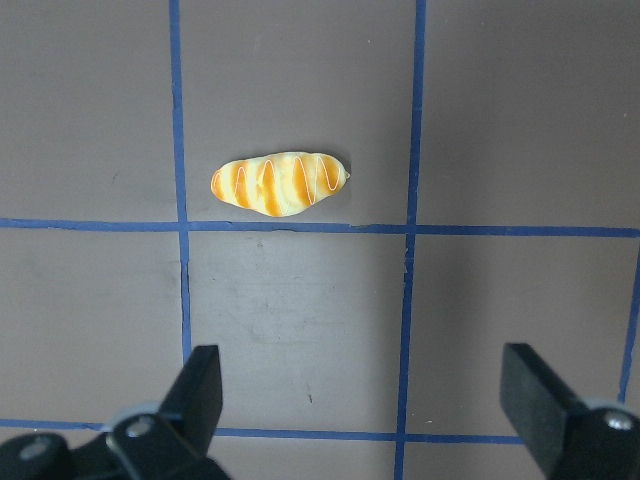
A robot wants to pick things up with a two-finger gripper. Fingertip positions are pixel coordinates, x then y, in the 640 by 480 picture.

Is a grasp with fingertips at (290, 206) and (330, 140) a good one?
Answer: No

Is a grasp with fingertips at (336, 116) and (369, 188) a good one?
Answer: No

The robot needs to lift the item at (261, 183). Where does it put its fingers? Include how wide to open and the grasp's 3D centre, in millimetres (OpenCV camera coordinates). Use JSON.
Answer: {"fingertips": [[278, 142], [281, 223]], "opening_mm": 81, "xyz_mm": [-48, -55, 467]}

